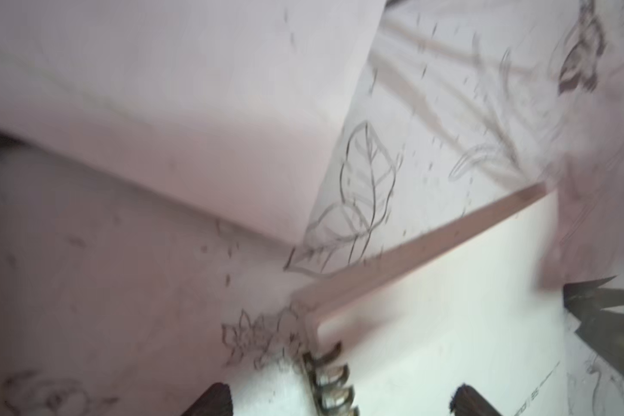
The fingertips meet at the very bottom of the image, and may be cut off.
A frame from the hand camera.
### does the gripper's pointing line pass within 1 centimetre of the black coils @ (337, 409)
no

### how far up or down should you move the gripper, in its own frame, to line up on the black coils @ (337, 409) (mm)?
down: 25 millimetres

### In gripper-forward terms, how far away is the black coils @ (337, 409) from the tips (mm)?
14 millimetres

